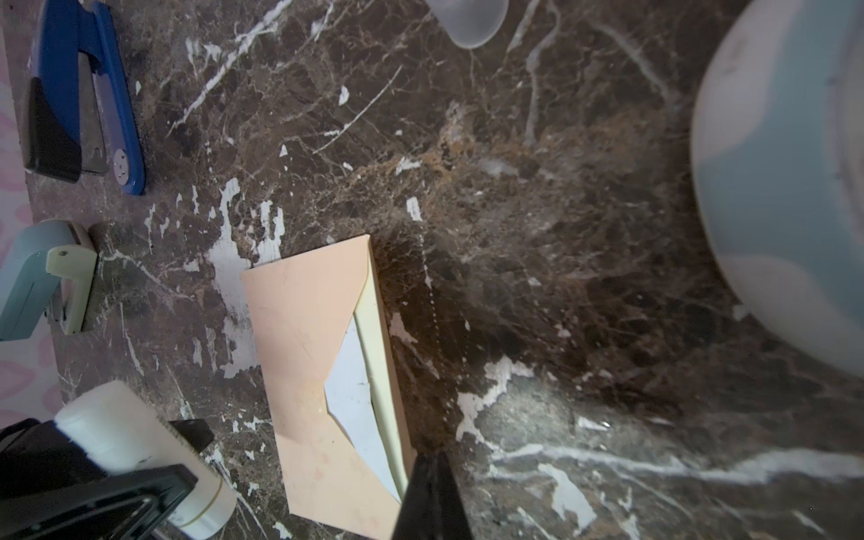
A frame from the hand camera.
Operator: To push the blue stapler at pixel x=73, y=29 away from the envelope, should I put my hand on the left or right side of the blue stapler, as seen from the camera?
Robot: right
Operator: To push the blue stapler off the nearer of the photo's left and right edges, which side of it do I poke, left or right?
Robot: right
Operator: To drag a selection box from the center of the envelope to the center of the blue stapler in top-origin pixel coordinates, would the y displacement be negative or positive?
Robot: negative
